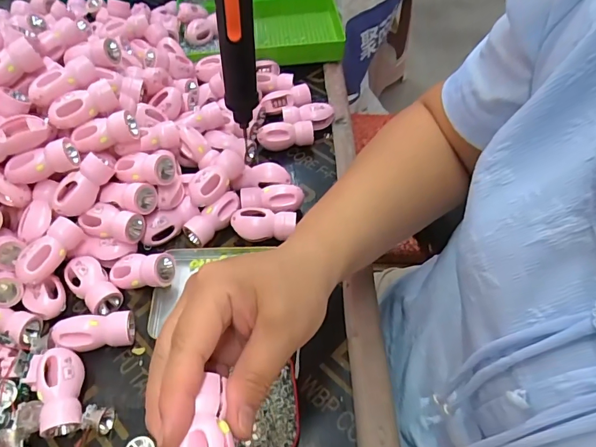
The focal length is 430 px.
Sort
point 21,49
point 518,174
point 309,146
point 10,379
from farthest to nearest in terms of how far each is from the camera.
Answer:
1. point 309,146
2. point 21,49
3. point 10,379
4. point 518,174

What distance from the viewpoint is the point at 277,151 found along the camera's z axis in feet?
1.752

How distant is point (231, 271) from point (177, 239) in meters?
0.219

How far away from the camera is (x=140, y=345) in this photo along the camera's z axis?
377 mm

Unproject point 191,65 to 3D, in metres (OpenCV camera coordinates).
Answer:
(-0.144, -0.211, 0.565)

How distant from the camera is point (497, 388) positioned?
0.786 ft

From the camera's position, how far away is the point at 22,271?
1.183 ft

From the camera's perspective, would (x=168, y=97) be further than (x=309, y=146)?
No

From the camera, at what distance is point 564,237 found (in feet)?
0.711

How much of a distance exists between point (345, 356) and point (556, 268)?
0.663 feet

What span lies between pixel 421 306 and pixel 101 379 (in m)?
0.286

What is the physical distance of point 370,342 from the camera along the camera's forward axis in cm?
37.5

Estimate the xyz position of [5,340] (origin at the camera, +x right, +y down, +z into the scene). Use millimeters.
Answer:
(-249, 99, 346)

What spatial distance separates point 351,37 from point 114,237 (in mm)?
834

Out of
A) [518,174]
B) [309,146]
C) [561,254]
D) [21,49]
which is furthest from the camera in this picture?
[309,146]

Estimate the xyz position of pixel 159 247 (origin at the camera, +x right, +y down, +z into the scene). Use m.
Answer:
(-0.145, 0.025, 0.439)

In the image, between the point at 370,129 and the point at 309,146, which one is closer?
the point at 309,146

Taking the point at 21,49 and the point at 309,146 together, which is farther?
the point at 309,146

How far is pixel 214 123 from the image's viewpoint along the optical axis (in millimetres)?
513

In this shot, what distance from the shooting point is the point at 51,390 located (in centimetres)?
32.2

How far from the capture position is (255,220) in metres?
0.434

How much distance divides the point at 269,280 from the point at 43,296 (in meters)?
0.252

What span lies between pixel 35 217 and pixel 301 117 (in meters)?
0.322
